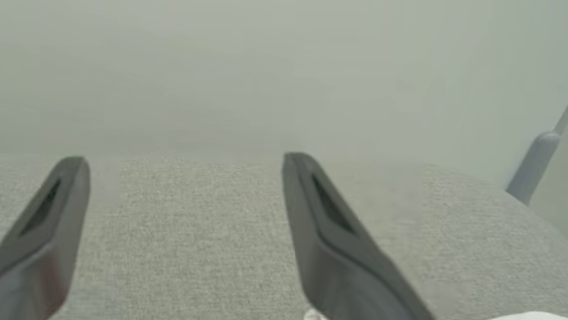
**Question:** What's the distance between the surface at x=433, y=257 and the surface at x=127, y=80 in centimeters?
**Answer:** Roughly 42 cm in a straight line.

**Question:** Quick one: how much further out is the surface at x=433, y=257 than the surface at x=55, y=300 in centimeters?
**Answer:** Looks like 25 cm.

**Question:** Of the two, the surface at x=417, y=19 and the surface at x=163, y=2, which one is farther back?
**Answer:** That would be the surface at x=417, y=19.

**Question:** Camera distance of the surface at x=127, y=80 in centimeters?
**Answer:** 59 cm from the camera.

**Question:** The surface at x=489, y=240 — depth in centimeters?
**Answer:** The surface at x=489, y=240 sits about 36 cm away.

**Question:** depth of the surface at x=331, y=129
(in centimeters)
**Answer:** That's 72 cm.

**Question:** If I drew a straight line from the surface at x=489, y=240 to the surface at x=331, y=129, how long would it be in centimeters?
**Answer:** I'd say 37 cm.

